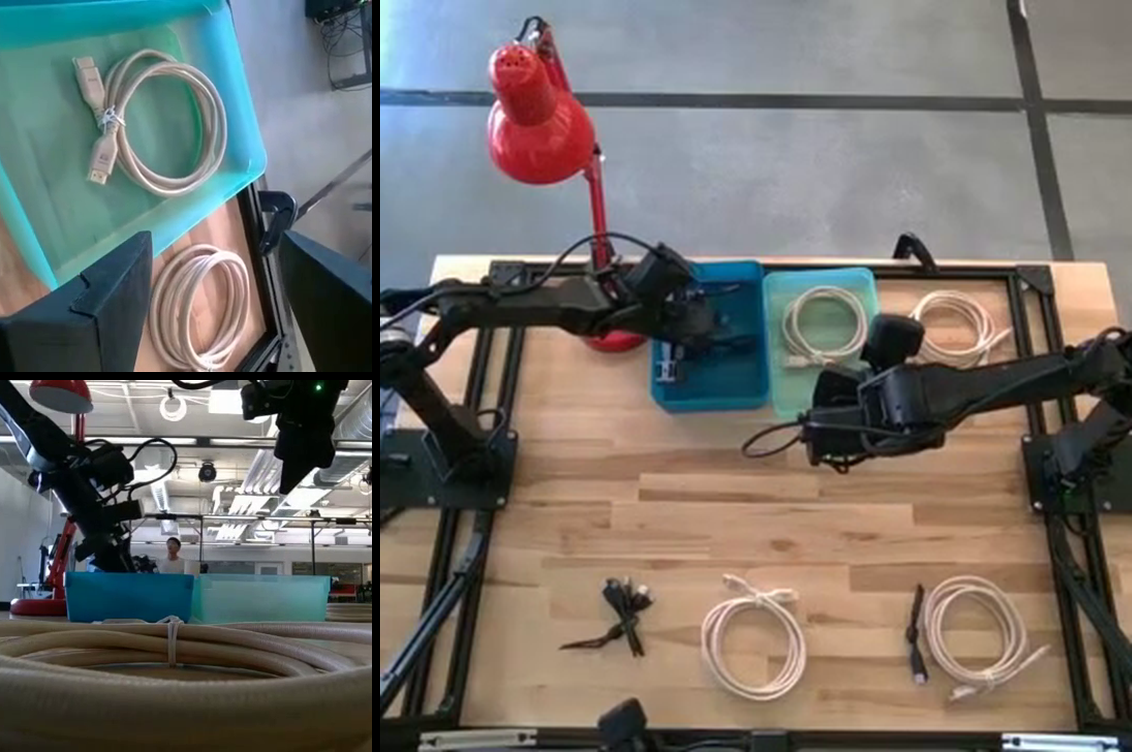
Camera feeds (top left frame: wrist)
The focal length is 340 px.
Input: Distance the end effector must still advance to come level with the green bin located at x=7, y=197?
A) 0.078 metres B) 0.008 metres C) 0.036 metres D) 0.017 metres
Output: A
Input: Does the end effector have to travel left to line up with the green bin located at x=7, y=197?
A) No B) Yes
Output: B
